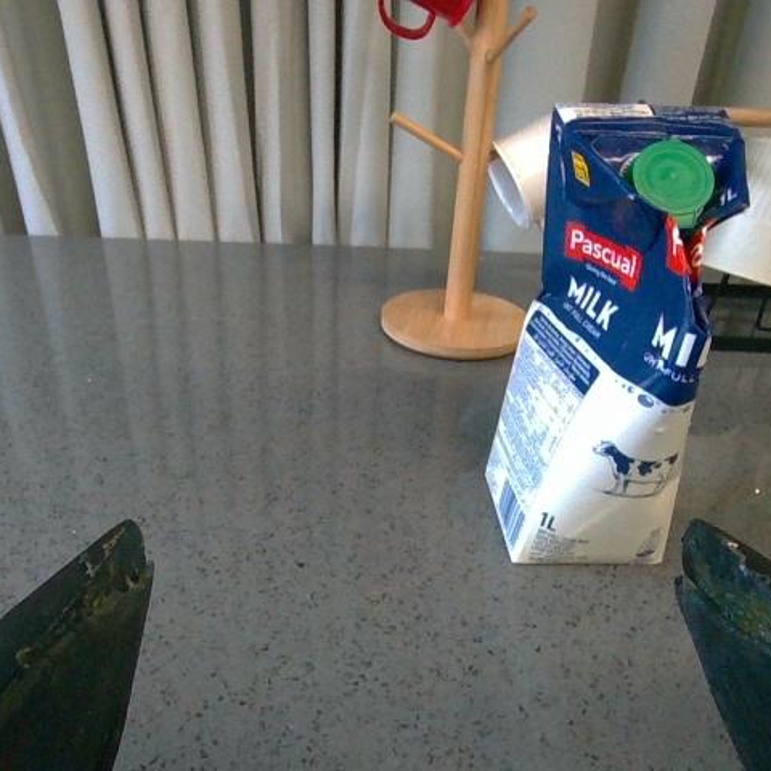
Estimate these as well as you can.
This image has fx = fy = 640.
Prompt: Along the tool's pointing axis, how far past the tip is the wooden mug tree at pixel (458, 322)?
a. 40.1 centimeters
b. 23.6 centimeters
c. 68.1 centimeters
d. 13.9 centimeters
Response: a.

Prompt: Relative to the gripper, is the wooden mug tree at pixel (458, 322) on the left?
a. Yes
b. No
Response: b.

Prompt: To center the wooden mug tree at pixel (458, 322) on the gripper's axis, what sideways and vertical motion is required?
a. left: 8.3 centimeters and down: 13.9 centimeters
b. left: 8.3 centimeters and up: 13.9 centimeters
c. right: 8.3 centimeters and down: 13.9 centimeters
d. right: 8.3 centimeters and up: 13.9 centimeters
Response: c.

